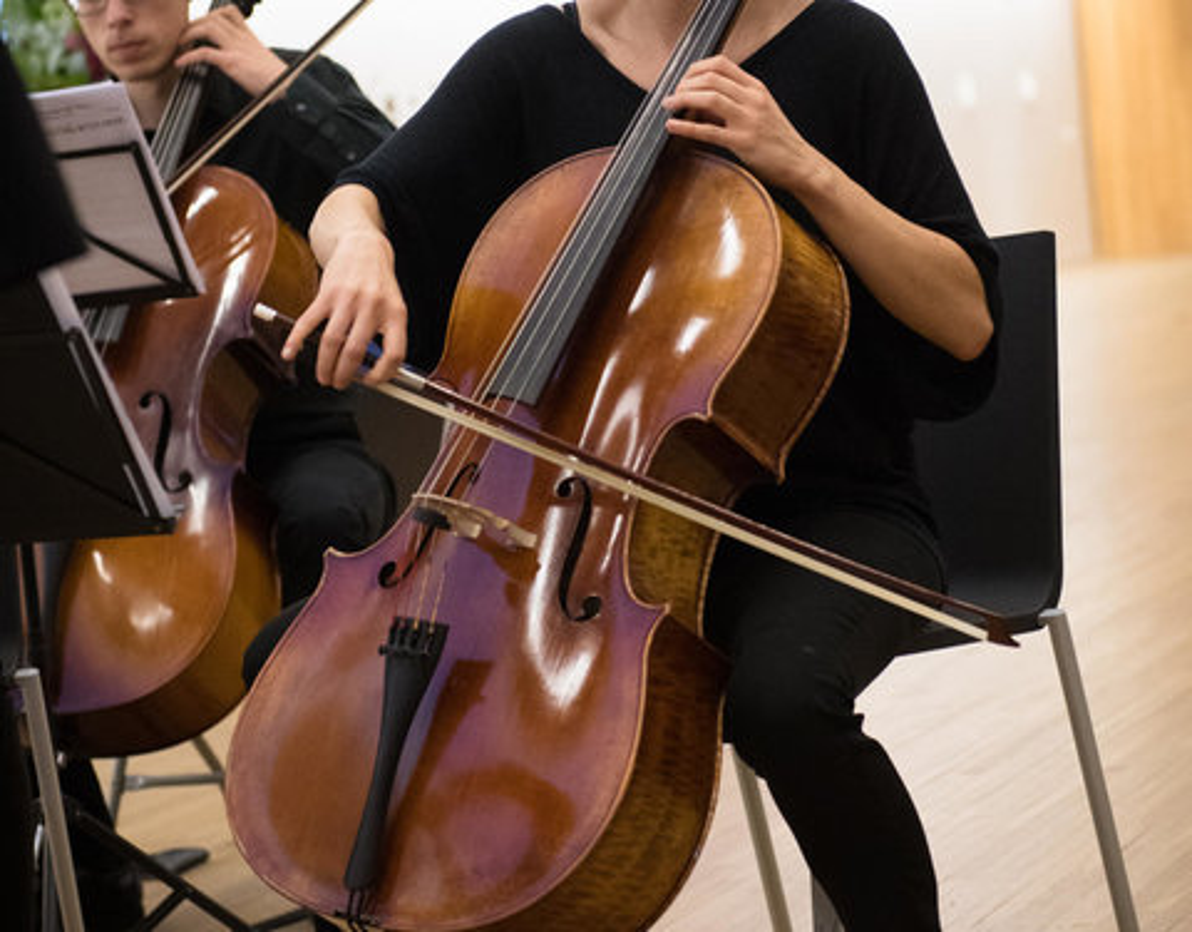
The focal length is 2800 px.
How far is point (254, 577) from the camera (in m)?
3.022
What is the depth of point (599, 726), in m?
2.327
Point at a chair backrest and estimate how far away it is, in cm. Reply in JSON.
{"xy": [1006, 461], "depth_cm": 298.2}
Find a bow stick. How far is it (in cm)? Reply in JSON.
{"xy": [686, 508], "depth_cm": 241.8}
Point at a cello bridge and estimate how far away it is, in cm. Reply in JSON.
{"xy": [470, 520], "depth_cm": 247.9}
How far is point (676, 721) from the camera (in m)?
2.374
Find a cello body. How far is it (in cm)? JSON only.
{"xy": [197, 446], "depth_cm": 307.7}
